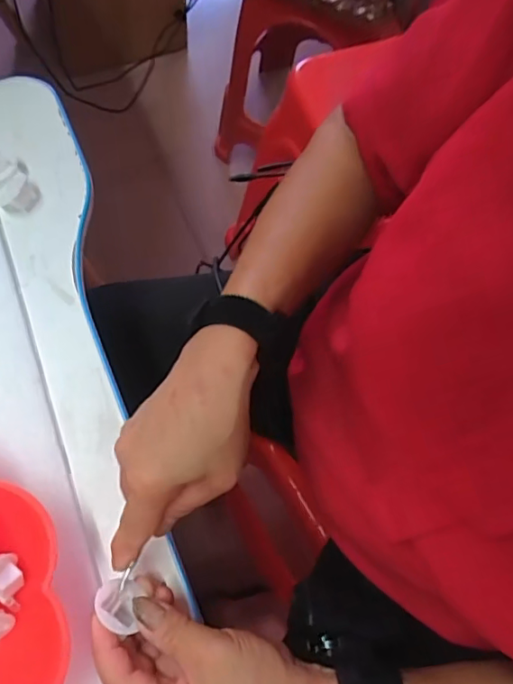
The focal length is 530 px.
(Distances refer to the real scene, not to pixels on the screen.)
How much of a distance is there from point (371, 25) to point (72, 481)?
0.883m

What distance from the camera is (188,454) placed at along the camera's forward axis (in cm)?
27.3

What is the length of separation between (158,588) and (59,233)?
0.933 feet

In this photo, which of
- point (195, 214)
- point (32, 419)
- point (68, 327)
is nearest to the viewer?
point (32, 419)

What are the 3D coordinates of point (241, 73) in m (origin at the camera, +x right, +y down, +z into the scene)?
(-0.035, -0.545, 1.095)

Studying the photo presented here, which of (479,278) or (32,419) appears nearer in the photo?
(479,278)

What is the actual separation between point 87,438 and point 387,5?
2.682 feet

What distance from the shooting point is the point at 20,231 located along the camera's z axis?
1.381 ft

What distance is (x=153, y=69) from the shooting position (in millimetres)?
1314

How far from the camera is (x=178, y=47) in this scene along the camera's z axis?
1.368 m

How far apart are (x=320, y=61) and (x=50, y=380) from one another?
62.2 cm

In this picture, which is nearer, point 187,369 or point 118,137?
point 187,369

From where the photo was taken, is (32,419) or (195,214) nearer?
(32,419)

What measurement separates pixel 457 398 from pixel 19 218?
0.364m

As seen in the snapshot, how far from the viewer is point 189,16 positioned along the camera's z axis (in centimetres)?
131.3

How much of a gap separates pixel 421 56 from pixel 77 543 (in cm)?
34.6

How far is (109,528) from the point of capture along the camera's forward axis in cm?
34.5

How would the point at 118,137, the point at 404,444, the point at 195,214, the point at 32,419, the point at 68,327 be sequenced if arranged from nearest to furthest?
the point at 404,444, the point at 32,419, the point at 68,327, the point at 118,137, the point at 195,214

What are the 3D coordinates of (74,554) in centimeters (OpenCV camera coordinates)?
(-11.8, 13.7, 33.1)

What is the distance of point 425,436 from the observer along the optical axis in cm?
23.8

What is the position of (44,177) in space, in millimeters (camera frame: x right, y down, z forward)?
(-183, -141, 447)

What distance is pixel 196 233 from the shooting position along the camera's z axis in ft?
4.700

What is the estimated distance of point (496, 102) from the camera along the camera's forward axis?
22.6cm
